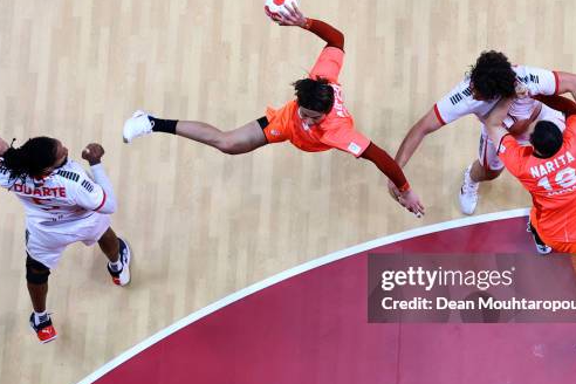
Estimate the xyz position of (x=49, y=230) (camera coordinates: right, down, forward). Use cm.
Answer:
(-143, 23, 938)

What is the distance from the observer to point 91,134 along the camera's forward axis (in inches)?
460

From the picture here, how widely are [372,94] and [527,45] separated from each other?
1.20 meters

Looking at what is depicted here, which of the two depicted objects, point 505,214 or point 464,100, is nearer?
point 464,100

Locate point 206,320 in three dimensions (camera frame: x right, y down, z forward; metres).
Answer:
(-0.57, 0.90, 10.93)

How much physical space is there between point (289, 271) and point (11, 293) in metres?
2.01

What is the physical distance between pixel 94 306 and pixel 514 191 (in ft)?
10.2

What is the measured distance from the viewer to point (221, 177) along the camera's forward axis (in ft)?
37.7

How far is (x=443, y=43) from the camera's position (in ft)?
38.3

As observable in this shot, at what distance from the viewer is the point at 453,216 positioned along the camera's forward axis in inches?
438

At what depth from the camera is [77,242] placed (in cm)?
1142

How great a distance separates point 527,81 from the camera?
9.13m

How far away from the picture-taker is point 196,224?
11.3 metres

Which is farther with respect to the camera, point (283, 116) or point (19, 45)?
point (19, 45)

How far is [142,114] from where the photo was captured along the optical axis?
1014 centimetres

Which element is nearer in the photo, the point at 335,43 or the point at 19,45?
the point at 335,43

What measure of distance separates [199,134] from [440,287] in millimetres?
2049

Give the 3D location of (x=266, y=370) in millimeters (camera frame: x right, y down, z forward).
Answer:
(-148, 1221, 10669)

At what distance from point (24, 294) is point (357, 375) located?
2503 millimetres

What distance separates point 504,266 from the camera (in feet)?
35.6

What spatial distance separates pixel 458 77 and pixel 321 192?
1.34 meters
